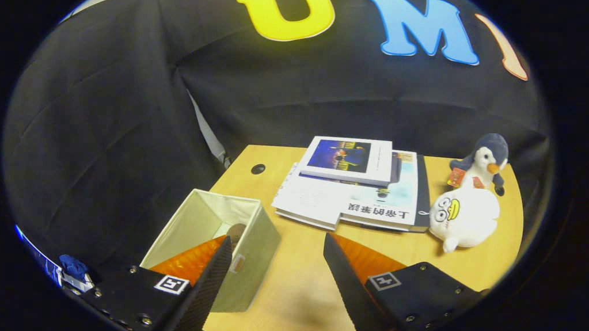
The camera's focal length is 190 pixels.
The range from the camera to pixel <182, 115> is 859 millimeters.
The range from the camera to pixel <189, 191> is 971 millimeters.
The range from the camera to pixel <142, 236> is 682 millimeters.
The range from the camera to pixel <329, 291> is 307 millimeters.
The range from the camera to pixel <187, 171> is 949 millimeters.
The range from the camera to pixel <143, 153> is 699 millimeters.
Measured from the camera, pixel <264, 67> is 622 millimeters away.
